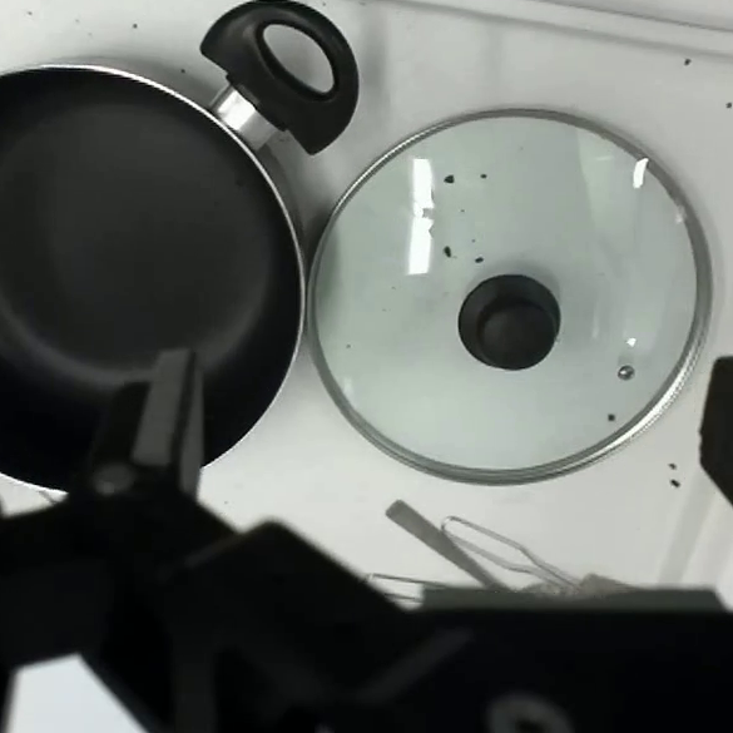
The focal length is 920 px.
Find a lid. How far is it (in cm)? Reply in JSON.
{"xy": [412, 358], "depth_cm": 60.6}
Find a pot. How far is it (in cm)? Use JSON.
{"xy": [99, 219], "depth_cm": 60.6}
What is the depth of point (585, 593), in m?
0.654
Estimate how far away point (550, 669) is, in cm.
8.7
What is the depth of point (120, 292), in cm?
62.0
